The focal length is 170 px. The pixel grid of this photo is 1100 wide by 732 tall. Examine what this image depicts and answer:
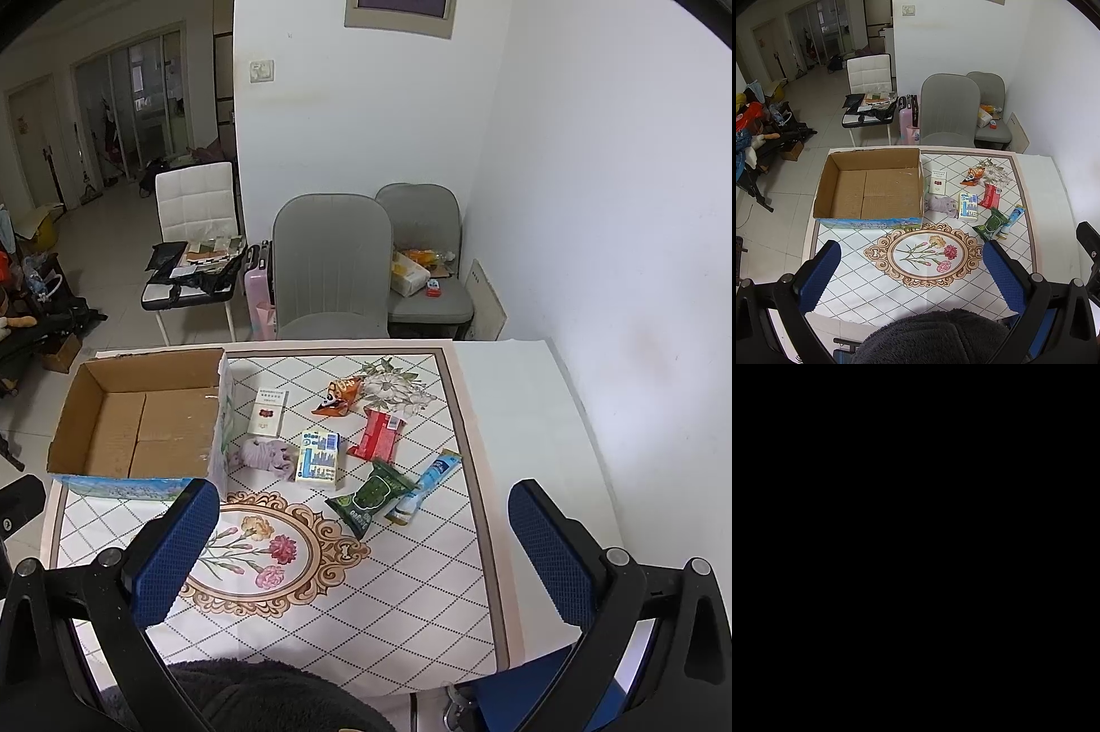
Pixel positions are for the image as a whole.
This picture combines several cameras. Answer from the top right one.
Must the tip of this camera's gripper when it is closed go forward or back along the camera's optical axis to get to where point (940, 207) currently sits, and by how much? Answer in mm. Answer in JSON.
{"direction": "forward", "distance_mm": 431}

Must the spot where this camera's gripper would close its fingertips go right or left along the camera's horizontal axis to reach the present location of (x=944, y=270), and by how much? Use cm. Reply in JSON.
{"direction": "right", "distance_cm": 9.2}

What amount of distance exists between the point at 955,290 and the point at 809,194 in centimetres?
152.1

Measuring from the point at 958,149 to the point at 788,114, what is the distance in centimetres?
225.9

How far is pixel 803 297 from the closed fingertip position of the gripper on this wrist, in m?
0.090

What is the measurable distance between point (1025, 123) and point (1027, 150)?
204mm

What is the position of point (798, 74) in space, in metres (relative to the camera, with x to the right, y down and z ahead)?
(-3.111, -2.949, 3.073)

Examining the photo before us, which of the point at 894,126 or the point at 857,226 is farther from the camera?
the point at 894,126

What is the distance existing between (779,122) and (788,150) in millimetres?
426

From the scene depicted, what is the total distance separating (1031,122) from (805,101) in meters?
3.296

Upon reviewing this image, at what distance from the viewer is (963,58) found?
108.7 centimetres

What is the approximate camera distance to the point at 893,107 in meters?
1.315

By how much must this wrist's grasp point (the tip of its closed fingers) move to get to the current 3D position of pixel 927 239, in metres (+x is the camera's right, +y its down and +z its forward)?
(0.036, 0.145, 0.410)

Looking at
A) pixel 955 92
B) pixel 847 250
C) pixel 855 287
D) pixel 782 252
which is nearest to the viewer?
pixel 855 287

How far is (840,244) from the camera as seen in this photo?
0.516 meters

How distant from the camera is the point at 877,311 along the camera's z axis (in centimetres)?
40.6

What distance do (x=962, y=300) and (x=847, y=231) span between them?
17.64 inches

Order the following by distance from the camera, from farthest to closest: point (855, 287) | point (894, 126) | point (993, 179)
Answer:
point (894, 126), point (993, 179), point (855, 287)

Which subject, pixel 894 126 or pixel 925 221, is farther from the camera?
pixel 894 126

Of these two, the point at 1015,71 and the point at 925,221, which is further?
the point at 1015,71

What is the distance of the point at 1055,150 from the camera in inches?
29.93

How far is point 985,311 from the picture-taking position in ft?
1.332

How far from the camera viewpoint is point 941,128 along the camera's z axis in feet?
3.821

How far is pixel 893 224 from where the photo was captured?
487mm

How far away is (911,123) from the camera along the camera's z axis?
1.330m

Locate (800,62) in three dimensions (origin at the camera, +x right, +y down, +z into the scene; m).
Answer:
(-3.010, -3.224, 2.889)

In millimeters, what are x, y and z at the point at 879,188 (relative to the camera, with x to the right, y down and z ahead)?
(-142, 25, 622)
